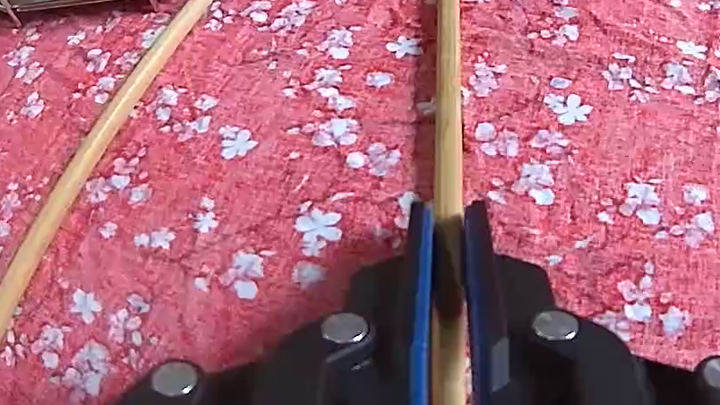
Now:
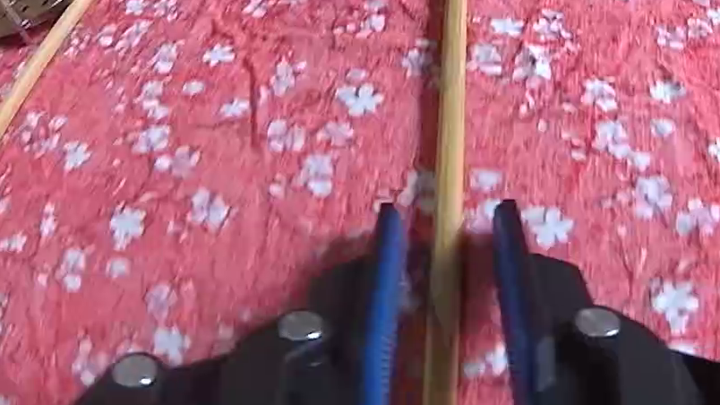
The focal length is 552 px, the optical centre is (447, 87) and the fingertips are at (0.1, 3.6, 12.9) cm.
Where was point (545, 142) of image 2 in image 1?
out of view
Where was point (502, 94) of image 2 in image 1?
[699, 114]
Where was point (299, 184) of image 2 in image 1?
[519, 191]
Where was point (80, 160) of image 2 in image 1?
[243, 149]
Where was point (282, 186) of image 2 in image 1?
[501, 193]
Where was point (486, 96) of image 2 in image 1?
[686, 115]
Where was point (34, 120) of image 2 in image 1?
[173, 97]
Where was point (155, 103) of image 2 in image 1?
[334, 92]
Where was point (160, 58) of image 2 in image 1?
[333, 44]
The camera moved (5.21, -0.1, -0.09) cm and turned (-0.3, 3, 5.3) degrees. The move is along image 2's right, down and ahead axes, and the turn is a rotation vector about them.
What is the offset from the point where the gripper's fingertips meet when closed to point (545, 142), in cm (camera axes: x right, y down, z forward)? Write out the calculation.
Same point in image 1: out of view, so can't triangulate
Depth by eye ≈ 14.6 cm
Right of the camera = (x - centre x) · depth / focal length = (545 - 447) · 14.6 / 552 = 2.6 cm
Down from the camera = (y - centre y) · depth / focal length = (142 - 87) · 14.6 / 552 = 1.5 cm
From the fingertips = (right, down, depth) - fingertips = (2.6, 1.5, 14.6) - (0.1, 3.6, 12.9) = (2.5, -2.1, 1.7) cm
Between the fingers? no
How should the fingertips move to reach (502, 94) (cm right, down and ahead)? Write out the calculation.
Same point in image 1: (699, 114)
Lens distortion: too large to triangulate
Depth by eye ≈ 15.7 cm
Right of the camera = (x - centre x) · depth / focal length = (502 - 447) · 15.7 / 552 = 1.6 cm
Down from the camera = (y - centre y) · depth / focal length = (94 - 87) · 15.7 / 552 = 0.2 cm
From the fingertips = (right, down, depth) - fingertips = (1.6, 0.2, 15.7) - (0.1, 3.6, 12.9) = (1.5, -3.4, 2.8) cm
Between the fingers? no
